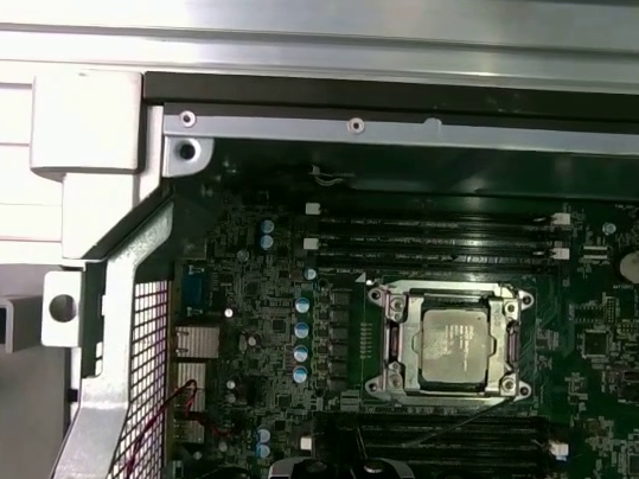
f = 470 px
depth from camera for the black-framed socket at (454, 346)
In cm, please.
28.1 cm
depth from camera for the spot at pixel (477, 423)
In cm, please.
28.5 cm
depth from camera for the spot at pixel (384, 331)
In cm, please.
28.4 cm
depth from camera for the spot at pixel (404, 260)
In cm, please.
28.8 cm
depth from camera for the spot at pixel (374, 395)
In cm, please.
28.4 cm
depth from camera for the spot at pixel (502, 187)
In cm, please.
26.2 cm
